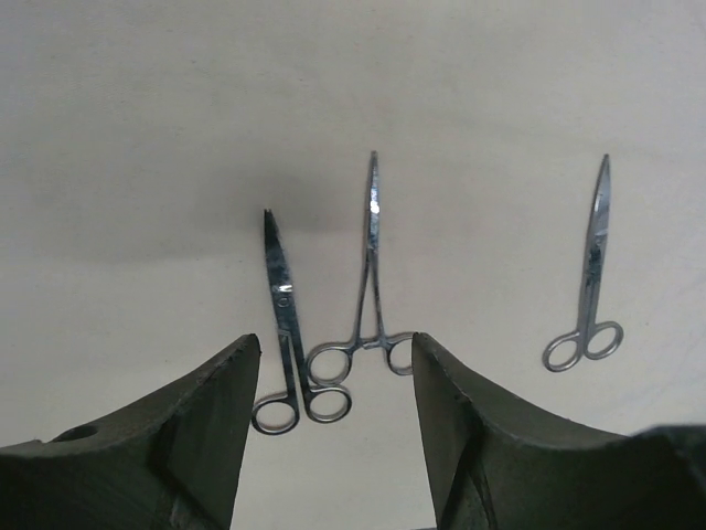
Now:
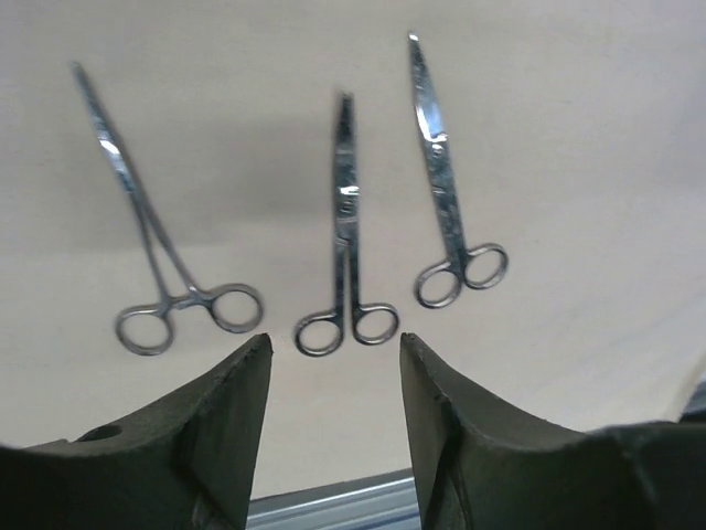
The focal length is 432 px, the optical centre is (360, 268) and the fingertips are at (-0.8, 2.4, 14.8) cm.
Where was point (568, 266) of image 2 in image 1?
[667, 348]
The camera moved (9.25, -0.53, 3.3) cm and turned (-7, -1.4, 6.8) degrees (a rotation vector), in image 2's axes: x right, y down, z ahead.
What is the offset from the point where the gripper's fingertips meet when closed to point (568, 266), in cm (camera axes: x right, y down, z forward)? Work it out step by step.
Same point in image 1: (667, 348)
Lens distortion: small
With the camera's turn undone = (667, 348) rotated by (7, 1.4, -6.8) degrees = (684, 258)
Parallax in x = 684 - 568 = 116 px
Pixels from centre = 684 - 360 = 324 px
Depth = (focal length · move right - pixels from centre · move ahead) / parallax = (432 · 9.25 - 324 · 3.3) / 116 = (3996 - 1069.2) / 116 = 2926.8 / 116 = 25.2 cm
Right of the camera = (x - centre x) · depth / focal length = (568 - 360) · 25.2 / 432 = 12.1 cm
Down from the camera = (y - centre y) · depth / focal length = (266 - 268) · 25.2 / 432 = -0.1 cm
From the fingertips = (right, down, depth) - fingertips = (12.1, -0.1, 25.2) - (-0.8, 2.4, 14.8) = (12.9, -2.5, 10.4) cm
Between the fingers? no
